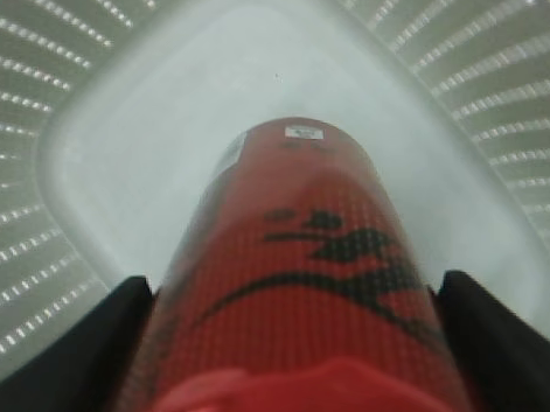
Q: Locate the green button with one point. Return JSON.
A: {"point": null}
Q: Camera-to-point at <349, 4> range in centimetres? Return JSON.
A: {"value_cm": 19.9}
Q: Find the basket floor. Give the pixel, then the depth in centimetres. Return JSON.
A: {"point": [161, 153], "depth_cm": 21.0}
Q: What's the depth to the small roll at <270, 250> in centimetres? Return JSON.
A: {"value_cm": null}
